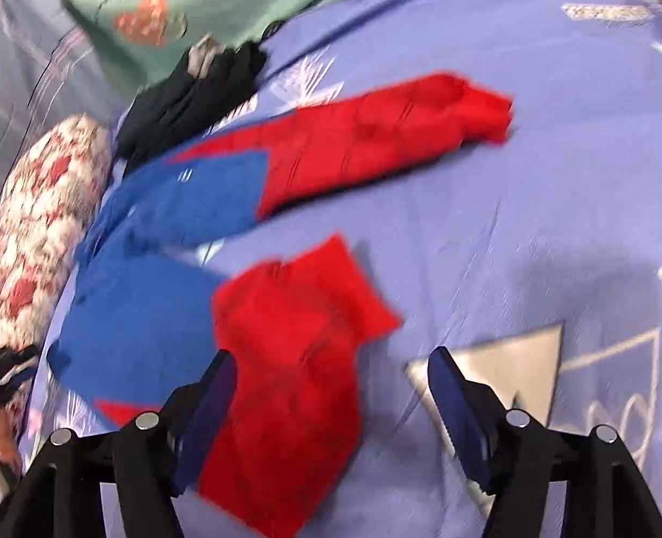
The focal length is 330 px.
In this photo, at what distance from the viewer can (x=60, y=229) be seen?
1.595ft

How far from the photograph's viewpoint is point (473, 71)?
26.4 cm

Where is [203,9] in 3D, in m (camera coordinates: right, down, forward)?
(-0.251, -0.507, 0.465)

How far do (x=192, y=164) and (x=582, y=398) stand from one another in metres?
0.460

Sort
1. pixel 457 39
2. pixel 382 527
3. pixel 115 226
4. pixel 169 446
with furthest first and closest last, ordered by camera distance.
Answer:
pixel 115 226 > pixel 457 39 > pixel 382 527 > pixel 169 446

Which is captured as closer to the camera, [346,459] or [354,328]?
[346,459]

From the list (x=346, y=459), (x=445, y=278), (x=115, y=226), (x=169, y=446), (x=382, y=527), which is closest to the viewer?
(x=169, y=446)

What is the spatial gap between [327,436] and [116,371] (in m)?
0.223

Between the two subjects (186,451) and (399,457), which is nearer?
(186,451)

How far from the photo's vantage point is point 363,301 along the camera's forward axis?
0.647 ft

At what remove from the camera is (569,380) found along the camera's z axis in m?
0.125

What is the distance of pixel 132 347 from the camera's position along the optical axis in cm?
26.1

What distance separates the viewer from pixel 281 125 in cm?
34.1

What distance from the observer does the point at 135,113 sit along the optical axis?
1.496ft

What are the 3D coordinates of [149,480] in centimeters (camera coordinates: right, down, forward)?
(-3.9, 4.5, 5.2)

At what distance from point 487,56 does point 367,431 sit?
35.4cm

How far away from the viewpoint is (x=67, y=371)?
0.294 metres

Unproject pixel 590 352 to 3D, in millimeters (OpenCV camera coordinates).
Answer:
(131, 42, 127)

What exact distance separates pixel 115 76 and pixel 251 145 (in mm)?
529

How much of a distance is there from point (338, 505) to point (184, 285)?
22.0 cm

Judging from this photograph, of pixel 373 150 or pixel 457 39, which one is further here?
pixel 457 39

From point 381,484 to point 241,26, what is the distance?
28.57 inches

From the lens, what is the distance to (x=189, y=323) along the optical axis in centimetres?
24.4
